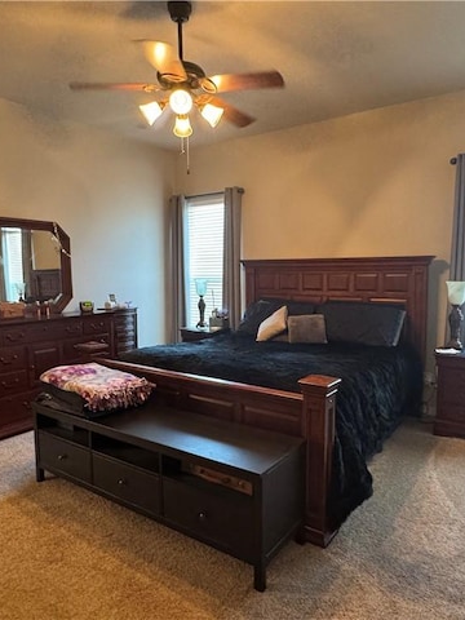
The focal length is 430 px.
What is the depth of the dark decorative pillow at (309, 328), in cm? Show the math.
Edges: (287, 329), (326, 329)
Physical size ≈ 35.5 cm
Size in the image = 326 - 287 = 39 px
Depth = focal length · physical size / size in the image = 430 · 35.5 / 39 = 391.4 cm
